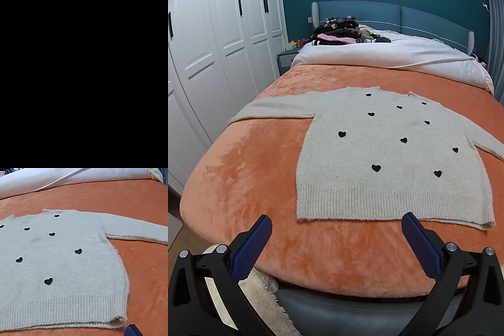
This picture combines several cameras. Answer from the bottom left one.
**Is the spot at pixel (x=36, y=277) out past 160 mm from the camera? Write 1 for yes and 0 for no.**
1

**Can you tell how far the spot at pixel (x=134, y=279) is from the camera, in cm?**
37.1 cm

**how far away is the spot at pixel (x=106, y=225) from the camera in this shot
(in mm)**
560 mm

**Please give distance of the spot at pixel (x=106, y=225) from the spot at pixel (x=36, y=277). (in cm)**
30.7 cm

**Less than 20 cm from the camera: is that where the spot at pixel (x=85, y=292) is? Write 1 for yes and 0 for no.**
0

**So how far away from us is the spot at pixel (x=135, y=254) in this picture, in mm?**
451 mm

